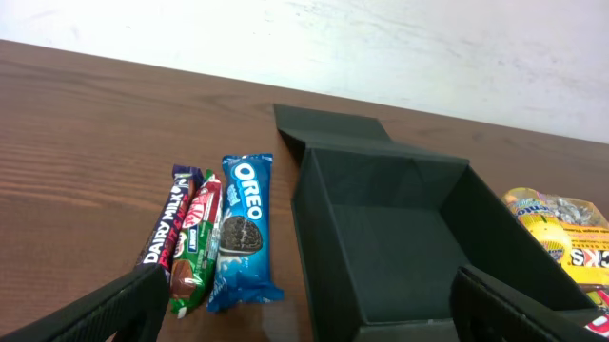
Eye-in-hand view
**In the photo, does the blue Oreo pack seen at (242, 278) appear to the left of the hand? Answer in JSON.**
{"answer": true}

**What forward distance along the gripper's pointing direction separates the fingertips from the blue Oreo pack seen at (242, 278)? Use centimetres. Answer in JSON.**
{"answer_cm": 9.7}

